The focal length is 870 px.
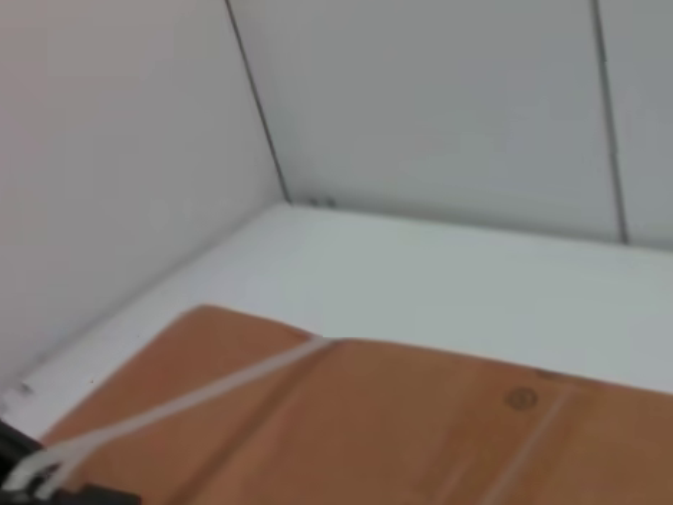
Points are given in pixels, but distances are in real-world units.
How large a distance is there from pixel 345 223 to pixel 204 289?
0.165 meters

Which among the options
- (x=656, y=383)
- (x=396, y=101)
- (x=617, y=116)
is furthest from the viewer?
(x=396, y=101)

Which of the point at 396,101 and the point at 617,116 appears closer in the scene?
the point at 617,116

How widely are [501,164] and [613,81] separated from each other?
0.462ft

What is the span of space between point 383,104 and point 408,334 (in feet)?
0.854

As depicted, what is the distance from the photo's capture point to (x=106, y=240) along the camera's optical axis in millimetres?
836

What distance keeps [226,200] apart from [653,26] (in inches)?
18.66

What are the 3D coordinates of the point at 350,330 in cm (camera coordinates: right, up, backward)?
(1.2, -6.5, -72.4)

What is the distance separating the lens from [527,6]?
695 millimetres

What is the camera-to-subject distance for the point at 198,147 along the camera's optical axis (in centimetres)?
90.0

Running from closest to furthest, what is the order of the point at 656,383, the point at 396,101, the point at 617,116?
the point at 656,383 < the point at 617,116 < the point at 396,101

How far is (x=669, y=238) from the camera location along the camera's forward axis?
0.709m

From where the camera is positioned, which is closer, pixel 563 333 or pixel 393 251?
pixel 563 333

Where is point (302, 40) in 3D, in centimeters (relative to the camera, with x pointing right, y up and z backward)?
(-3.5, 21.5, -87.6)

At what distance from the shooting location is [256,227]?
97.8 centimetres

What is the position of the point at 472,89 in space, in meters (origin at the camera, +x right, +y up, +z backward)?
(0.121, 0.145, -0.770)

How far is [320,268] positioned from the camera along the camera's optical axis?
0.840m

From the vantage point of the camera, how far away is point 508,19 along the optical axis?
2.338 feet

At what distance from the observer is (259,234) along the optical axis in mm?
955

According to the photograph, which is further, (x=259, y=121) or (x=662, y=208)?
(x=259, y=121)

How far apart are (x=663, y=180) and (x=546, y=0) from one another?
16.9 centimetres

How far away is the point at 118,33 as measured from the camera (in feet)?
2.683

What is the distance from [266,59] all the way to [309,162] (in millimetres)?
122
